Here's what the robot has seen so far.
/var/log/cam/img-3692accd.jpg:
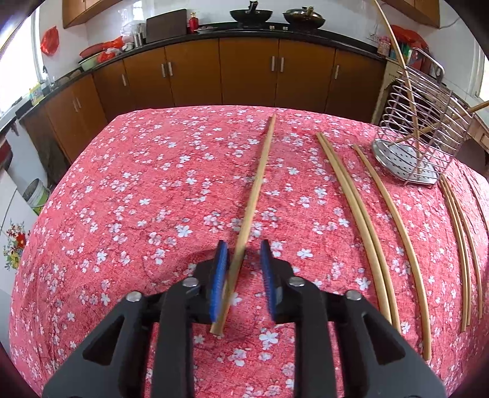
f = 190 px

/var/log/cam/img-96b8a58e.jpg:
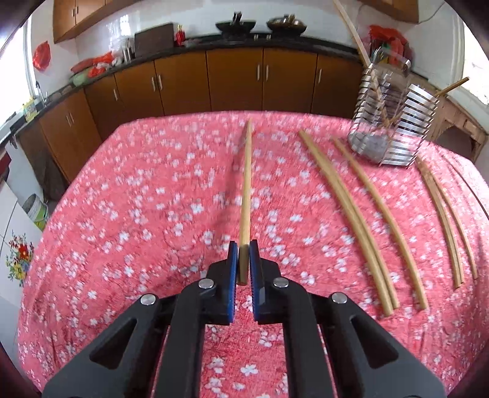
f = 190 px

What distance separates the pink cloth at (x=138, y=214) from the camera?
16.4 cm.
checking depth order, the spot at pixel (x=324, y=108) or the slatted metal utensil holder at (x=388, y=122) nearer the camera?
The slatted metal utensil holder at (x=388, y=122).
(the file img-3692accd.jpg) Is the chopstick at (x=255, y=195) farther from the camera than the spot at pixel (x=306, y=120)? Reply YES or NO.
NO.
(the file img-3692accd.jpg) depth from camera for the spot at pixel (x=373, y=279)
10.6 cm.
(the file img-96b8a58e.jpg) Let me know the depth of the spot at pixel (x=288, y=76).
104.6 cm.
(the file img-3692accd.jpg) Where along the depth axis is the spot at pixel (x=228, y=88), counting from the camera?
110.7 cm.
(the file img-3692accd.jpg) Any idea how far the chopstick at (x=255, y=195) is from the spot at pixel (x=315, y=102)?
127.3 cm.
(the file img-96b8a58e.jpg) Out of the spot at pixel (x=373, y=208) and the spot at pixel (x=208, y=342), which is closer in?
The spot at pixel (x=208, y=342).
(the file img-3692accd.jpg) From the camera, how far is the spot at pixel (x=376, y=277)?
10.3 cm.
